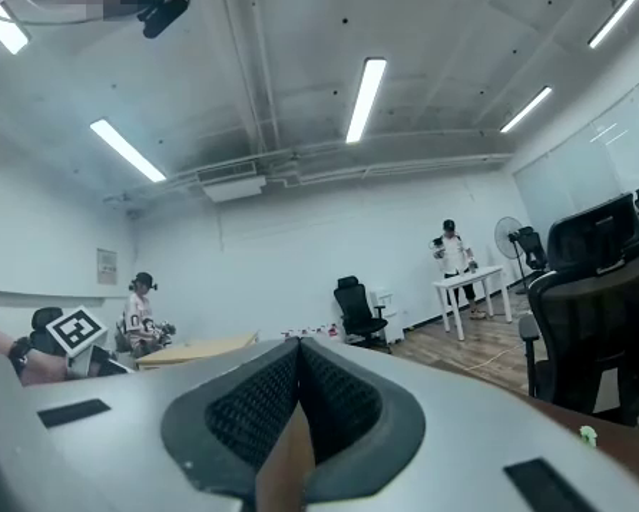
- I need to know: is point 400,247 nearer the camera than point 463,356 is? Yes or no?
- No.
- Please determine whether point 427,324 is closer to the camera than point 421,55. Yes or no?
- No.
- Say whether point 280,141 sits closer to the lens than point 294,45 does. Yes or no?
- No.
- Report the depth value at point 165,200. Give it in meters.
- 3.55 m.
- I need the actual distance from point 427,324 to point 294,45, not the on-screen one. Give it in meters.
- 4.58 m.
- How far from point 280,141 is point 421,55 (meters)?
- 2.58 m.
